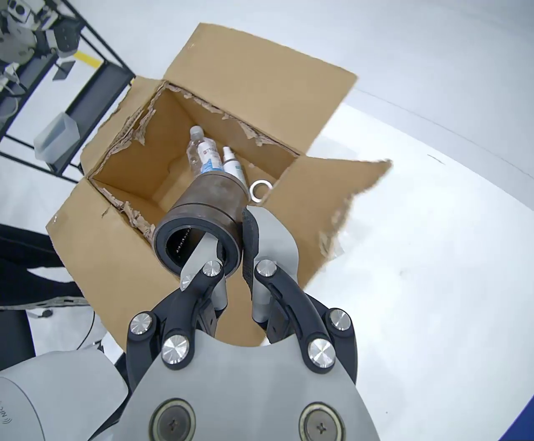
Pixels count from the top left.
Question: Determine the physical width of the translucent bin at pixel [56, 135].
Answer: Approximately 7.5 in.

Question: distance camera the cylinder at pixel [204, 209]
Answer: Approximately 4.2 in.

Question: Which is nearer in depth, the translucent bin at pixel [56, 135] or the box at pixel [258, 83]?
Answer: The box.

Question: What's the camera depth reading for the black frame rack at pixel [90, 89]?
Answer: Approximately 47.5 in.

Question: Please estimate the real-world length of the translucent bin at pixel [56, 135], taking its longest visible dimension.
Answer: Approximately 11.6 in.

